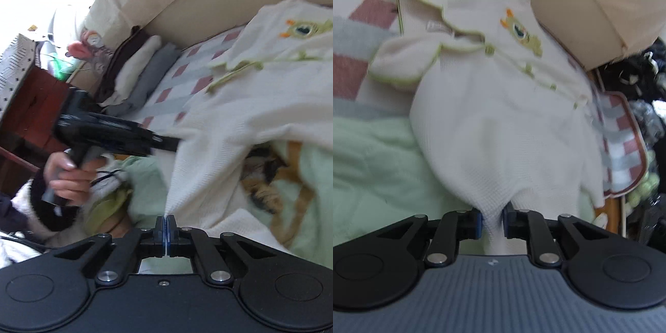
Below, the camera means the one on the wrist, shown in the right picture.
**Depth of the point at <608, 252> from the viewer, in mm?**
around 64 millimeters

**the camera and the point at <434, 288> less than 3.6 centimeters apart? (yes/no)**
no

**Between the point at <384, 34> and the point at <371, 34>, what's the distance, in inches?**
around 0.7 inches

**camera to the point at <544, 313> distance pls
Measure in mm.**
around 41 millimeters

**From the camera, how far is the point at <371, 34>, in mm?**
around 154 millimeters

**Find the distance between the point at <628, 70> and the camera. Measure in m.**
around 0.697 meters

